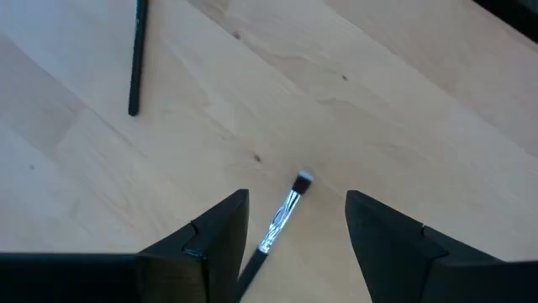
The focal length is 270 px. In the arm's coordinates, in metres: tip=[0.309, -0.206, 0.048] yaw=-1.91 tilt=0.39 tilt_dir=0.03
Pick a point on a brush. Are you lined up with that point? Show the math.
Brush: pixel (282, 216)
Spot straight below the gripper: (302, 187)
Gap right in the picture ≈ -0.013 m
Gap up in the picture ≈ -0.018 m
Picture right, in the arm's axes = (cos(yaw), sin(yaw)) = (cos(-1.91), sin(-1.91)) = (-0.333, -0.943)
Picture up, in the arm's axes = (-sin(yaw), cos(yaw)) = (0.943, -0.333)
Move = gap right · picture right + gap up · picture up = -0.013 · (-0.333, -0.943) + (-0.018) · (0.943, -0.333) = (-0.013, 0.018) m
New position = tip + move = (0.309, -0.206) + (-0.013, 0.018) = (0.296, -0.188) m
Distance to move = √((-0.013)² + 0.018²) = 0.022 m
Lined up (within 0.02 m)? 0.022 ≥ 0.02, so no
